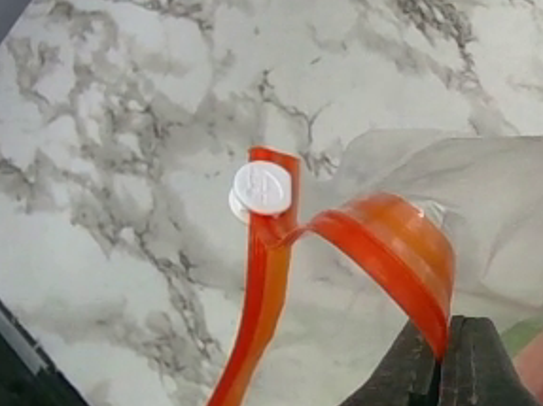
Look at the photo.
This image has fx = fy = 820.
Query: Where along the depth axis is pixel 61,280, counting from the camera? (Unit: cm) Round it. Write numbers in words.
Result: fifty-seven centimetres
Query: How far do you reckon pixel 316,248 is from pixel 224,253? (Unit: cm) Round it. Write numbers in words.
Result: six centimetres
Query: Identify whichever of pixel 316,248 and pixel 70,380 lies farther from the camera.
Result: pixel 70,380
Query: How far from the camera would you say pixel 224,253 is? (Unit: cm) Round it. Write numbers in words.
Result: forty-nine centimetres
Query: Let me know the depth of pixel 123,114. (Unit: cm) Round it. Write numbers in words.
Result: fifty-eight centimetres
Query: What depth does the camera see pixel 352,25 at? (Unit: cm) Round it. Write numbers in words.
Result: forty-nine centimetres
